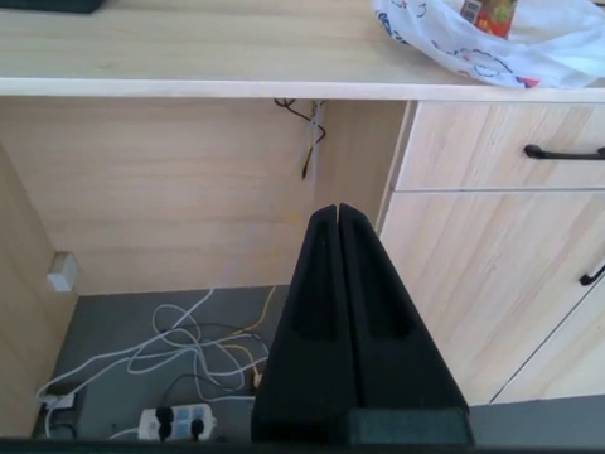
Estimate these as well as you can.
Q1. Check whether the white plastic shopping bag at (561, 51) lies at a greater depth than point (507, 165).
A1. No

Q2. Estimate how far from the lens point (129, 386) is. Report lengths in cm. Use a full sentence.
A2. The z-distance from the camera to point (129, 386) is 111.6 cm.

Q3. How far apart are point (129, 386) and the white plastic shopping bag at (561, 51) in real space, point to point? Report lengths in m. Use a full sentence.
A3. The estimated distance from the white plastic shopping bag at (561, 51) to point (129, 386) is 1.173 m.

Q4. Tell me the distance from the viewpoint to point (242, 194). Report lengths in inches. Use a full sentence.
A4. Point (242, 194) appears at a camera distance of 43.6 in.

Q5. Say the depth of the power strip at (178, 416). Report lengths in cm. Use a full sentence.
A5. The power strip at (178, 416) sits 104.6 cm from the camera.

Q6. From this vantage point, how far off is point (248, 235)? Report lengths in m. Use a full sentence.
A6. From the viewpoint of this photo, point (248, 235) is 1.209 m away.

